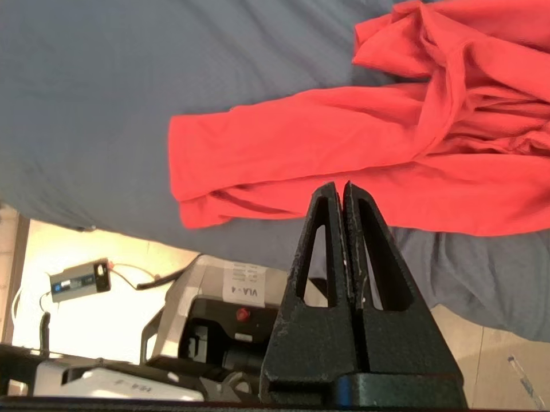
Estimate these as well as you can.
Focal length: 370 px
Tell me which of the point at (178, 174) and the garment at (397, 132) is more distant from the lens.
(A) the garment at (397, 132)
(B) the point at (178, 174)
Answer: (B) the point at (178, 174)
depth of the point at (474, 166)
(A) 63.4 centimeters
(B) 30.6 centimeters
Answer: (B) 30.6 centimeters
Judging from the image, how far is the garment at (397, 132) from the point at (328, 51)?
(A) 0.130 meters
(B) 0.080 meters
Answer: (A) 0.130 meters
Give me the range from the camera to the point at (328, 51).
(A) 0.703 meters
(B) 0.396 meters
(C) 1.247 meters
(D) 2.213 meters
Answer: (B) 0.396 meters
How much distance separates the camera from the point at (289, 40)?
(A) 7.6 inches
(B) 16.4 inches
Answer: (B) 16.4 inches
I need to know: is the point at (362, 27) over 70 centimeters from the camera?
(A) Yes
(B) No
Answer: (B) No
